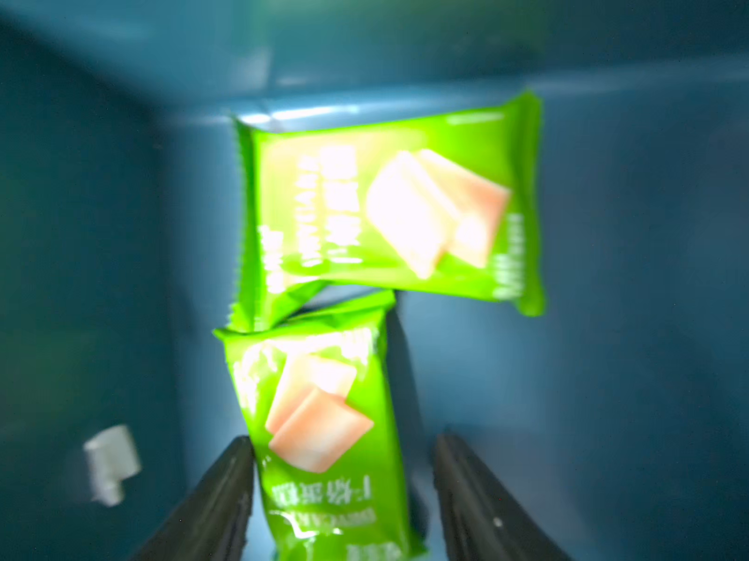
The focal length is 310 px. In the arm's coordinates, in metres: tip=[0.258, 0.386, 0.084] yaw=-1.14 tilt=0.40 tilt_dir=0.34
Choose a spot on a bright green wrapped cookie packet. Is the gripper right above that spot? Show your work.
Bright green wrapped cookie packet: pixel (318, 427)
Going straight down, the gripper lands at: (340, 458)
Offset right in the image: about -0.006 m
Offset up in the image: about 0.015 m
Image right, in the arm's axes = (cos(yaw), sin(yaw)) = (cos(-1.14), sin(-1.14)) = (0.418, -0.909)
Image up, in the arm's axes = (-sin(yaw), cos(yaw)) = (0.909, 0.418)
Move = offset right * image right + offset up * image up = -0.006 * (0.418, -0.909) + 0.015 * (0.909, 0.418) = (0.011, 0.012) m
Goal = tip + move = (0.258, 0.386) + (0.011, 0.012) = (0.269, 0.398) m
Distance to move = sqrt(0.011^2 + 0.012^2) = 0.016 m
Lined up (within 0.02 m)? 0.016 < 0.02, so yes
